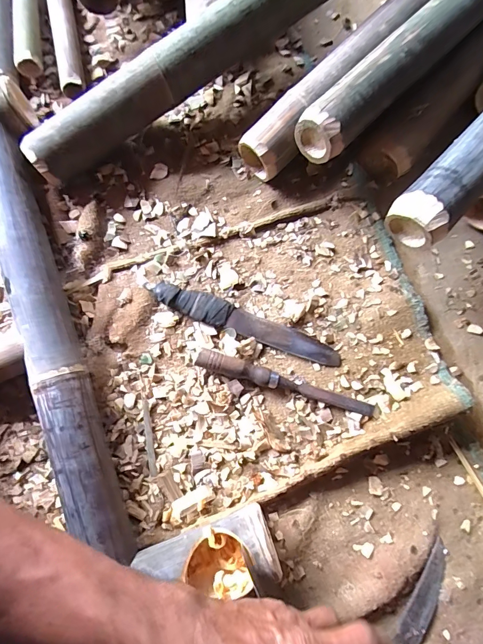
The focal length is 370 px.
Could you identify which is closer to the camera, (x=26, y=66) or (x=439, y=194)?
(x=439, y=194)

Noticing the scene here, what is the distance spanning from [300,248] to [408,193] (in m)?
0.155

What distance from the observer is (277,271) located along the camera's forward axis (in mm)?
506

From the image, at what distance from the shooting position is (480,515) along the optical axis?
0.442 m

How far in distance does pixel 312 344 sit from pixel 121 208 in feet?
1.089

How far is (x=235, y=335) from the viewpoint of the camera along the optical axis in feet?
1.577

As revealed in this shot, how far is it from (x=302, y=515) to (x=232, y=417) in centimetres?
14.3

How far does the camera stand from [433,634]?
41.9cm

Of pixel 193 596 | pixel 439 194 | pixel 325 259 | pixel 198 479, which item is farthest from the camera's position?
pixel 325 259

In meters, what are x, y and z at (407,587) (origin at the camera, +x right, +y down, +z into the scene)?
(0.193, 0.310, 0.426)

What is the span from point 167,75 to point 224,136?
0.109 meters

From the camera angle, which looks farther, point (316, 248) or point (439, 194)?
point (316, 248)

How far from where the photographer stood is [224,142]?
540 millimetres

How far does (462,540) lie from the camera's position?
43.9cm

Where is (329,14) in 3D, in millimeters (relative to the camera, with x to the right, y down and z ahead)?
(140, -487, 578)

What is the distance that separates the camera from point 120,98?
0.465 meters

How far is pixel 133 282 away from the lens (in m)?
0.501

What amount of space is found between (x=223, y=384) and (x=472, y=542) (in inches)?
13.93

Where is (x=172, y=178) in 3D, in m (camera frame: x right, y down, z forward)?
(-0.100, -0.207, 0.527)

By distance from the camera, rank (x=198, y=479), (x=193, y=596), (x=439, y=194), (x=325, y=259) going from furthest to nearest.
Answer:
(x=325, y=259)
(x=198, y=479)
(x=439, y=194)
(x=193, y=596)

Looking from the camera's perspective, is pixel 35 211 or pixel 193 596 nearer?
pixel 193 596

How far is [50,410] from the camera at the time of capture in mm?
410

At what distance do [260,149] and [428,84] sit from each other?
24.8 centimetres
